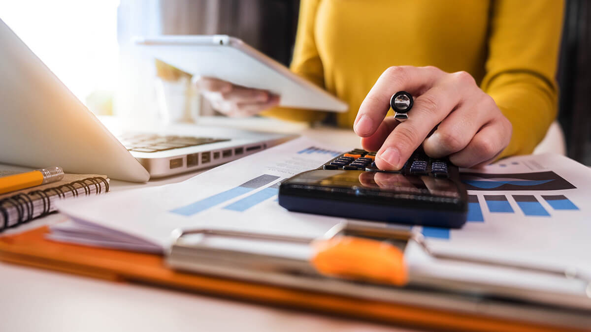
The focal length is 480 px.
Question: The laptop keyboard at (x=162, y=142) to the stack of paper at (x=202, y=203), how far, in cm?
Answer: 15.7

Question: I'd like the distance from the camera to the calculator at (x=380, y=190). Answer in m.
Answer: 0.228

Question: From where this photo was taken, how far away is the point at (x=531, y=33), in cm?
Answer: 56.5

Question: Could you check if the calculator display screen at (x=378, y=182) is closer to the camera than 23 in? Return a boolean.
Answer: true

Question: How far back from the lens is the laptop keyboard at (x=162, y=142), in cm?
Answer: 38.6

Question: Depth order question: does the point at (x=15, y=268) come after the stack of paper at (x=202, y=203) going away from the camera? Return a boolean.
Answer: false

